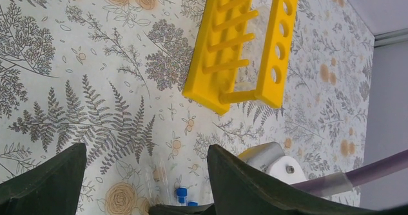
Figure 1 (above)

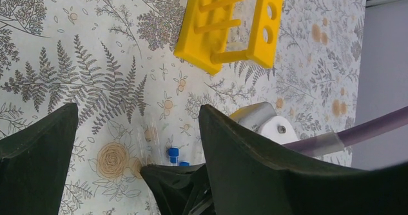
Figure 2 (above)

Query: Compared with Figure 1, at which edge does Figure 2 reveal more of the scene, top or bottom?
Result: bottom
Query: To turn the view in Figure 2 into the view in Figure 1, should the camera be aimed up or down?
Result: up
